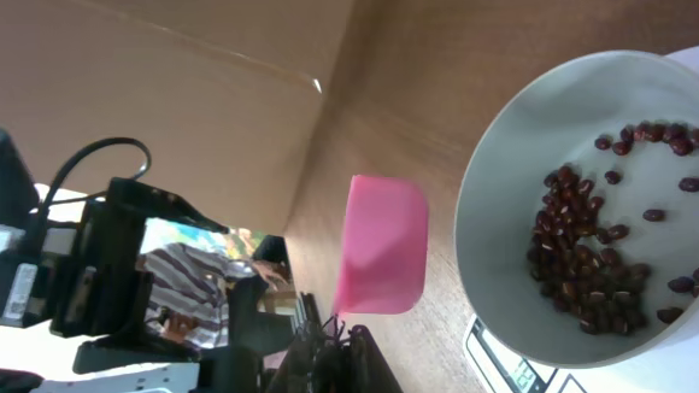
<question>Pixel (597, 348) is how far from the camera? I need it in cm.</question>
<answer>About 14.9 centimetres</answer>
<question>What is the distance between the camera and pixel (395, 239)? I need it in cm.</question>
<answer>About 11.3 centimetres</answer>
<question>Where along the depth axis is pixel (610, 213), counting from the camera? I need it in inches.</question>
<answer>About 7.0 inches</answer>
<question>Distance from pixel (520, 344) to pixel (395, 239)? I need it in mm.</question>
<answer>About 84 millimetres</answer>
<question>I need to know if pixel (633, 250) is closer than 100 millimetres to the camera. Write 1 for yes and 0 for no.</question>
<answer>0</answer>
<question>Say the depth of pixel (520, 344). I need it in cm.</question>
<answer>About 15.6 centimetres</answer>
